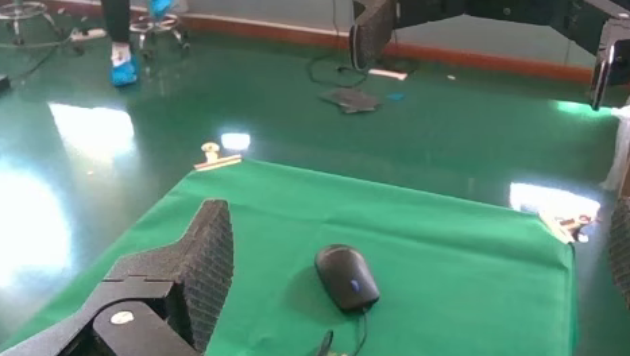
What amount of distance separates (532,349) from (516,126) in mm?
2010

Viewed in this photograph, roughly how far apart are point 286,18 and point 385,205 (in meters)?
2.692

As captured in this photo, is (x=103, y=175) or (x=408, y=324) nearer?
(x=408, y=324)

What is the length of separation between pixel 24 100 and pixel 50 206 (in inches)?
36.24

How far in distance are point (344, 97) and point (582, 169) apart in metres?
1.115

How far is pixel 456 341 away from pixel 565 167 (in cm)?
177.0

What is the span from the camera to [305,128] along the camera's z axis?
8.254 feet

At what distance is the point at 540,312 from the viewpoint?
0.664 metres

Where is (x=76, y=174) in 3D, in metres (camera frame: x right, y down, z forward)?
(-0.882, -0.012, 2.311)

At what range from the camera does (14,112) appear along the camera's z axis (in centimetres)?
273.5

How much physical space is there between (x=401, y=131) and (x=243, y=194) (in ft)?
5.465

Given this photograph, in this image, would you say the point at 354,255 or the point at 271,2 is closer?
the point at 354,255

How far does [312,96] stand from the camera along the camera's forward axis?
2.782 meters

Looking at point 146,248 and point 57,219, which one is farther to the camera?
point 57,219

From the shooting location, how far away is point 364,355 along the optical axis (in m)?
0.626

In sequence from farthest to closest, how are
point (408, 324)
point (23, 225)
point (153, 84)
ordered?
point (153, 84) > point (23, 225) > point (408, 324)

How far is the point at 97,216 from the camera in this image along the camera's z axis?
2084 millimetres

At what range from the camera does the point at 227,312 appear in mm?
688

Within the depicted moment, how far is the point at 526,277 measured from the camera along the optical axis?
0.713 meters

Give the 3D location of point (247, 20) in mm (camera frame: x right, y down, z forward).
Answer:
(-378, -909, 3472)

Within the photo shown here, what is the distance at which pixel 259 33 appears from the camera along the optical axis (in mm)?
3475

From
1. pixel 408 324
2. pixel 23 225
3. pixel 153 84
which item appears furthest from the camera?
pixel 153 84

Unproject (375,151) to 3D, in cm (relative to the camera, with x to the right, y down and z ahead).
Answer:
(24.7, -10.5, 233.5)
